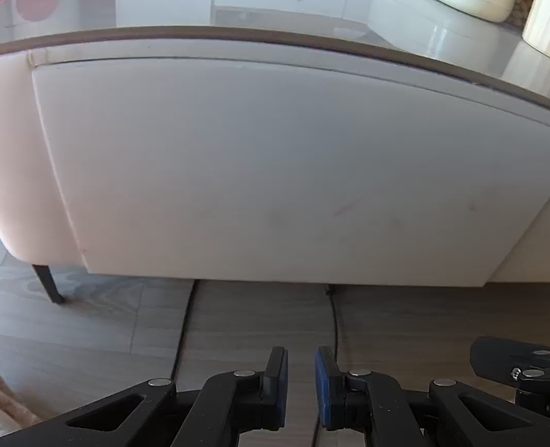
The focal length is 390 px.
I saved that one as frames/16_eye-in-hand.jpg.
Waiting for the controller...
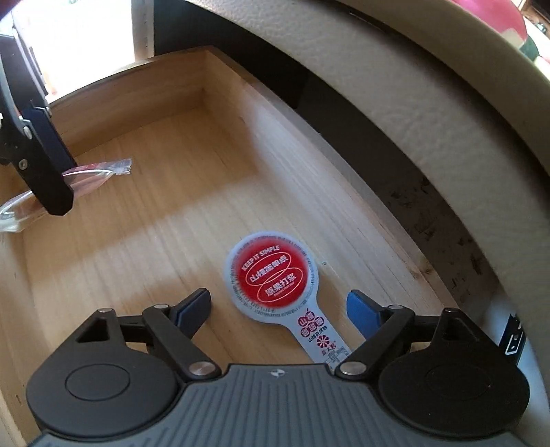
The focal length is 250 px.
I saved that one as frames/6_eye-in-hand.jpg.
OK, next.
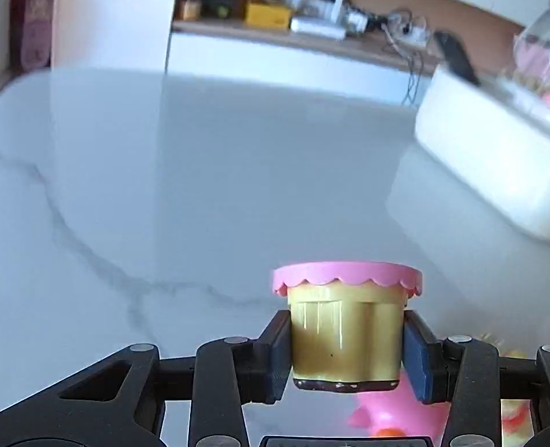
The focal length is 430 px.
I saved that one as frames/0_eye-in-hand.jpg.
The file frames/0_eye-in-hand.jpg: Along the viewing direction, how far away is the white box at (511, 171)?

0.352 m

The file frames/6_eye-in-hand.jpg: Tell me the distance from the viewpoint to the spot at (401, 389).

0.046 m

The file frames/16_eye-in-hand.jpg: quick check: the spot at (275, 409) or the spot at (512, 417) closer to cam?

the spot at (512, 417)

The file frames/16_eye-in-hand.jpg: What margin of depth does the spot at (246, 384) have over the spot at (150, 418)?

0.022 m

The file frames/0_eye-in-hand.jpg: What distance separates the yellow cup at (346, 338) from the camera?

0.118 m

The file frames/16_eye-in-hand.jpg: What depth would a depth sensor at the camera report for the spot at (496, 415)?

0.070 m

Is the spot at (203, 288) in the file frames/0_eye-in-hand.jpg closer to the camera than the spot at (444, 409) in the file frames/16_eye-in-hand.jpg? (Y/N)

N

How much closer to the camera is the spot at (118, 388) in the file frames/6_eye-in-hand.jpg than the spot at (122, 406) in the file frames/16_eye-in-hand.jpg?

0.034 m

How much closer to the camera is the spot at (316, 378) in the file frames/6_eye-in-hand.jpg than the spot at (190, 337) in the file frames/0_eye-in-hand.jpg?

0.167 m

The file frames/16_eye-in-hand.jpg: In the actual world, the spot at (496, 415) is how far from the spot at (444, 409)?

0.013 m

